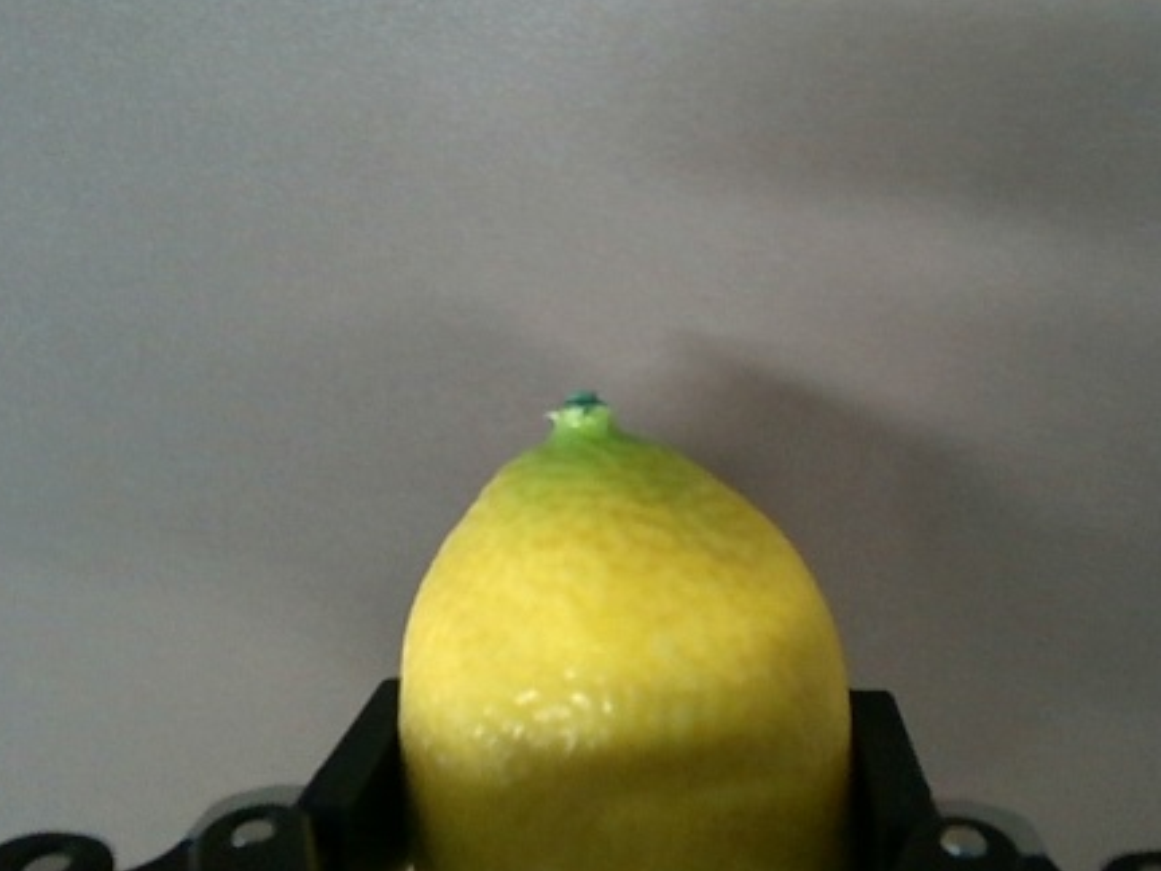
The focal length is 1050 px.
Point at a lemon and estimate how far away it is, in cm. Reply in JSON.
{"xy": [624, 681], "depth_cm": 12.3}
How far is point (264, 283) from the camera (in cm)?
19.8
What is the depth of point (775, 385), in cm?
19.1
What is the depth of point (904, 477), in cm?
19.3
